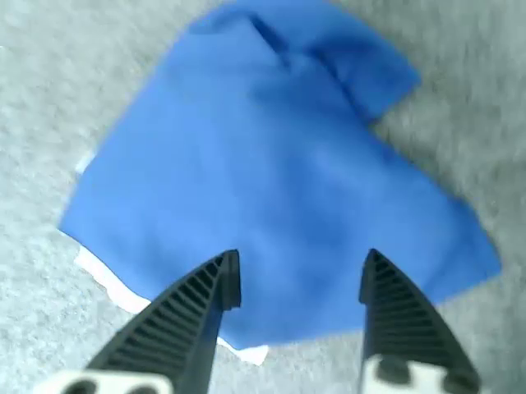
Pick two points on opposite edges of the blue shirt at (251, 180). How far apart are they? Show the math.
True size ~ 22.8 cm
Edge pixels: (184, 32), (321, 335)
Size in the image = sqrt((321 - 184)**2 + (335 - 32)**2) = 333 px
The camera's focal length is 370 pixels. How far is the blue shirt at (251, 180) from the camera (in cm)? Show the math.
Distance from the camera = focal length * true size / size in the image = 370 * 22.8 / 333 = 25.3 cm
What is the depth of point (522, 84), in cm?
22.1
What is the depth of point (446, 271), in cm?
23.3
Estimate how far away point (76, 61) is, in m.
0.283
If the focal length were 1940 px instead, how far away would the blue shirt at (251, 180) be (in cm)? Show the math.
Distance from the camera = focal length * true size / size in the image = 1940 * 22.8 / 333 = 132.8 cm
